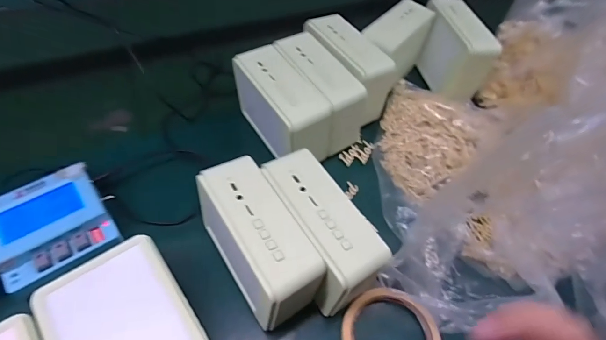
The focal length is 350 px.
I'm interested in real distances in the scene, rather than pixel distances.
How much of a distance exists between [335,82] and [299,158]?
4.73 inches

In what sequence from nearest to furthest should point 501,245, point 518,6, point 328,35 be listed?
point 501,245, point 328,35, point 518,6

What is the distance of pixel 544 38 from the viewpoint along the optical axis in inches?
21.32

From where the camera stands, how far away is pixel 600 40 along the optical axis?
0.41 metres

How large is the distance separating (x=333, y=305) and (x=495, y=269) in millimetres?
193

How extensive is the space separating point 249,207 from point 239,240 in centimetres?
3.2

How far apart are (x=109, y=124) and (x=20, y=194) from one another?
0.17 meters

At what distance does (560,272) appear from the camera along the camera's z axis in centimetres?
36.4

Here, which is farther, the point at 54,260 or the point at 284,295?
the point at 54,260

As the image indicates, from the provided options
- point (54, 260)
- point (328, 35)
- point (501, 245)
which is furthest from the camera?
point (328, 35)

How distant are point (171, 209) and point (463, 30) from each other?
46.7cm

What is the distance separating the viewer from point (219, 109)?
1.657 ft

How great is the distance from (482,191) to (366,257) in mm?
258

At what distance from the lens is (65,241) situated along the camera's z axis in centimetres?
34.3

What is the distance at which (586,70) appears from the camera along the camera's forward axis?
417 mm

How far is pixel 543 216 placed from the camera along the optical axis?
0.36 m

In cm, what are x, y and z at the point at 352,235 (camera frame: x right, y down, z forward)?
(4.2, 5.6, 29.5)

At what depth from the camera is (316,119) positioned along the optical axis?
1.254 ft

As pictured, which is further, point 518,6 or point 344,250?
point 518,6

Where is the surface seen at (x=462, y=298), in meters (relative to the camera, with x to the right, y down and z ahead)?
(0.171, 0.138, 0.371)

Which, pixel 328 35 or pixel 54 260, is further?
pixel 328 35

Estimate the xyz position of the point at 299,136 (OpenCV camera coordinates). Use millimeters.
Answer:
(-4, -38, 384)

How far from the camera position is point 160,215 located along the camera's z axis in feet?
1.32
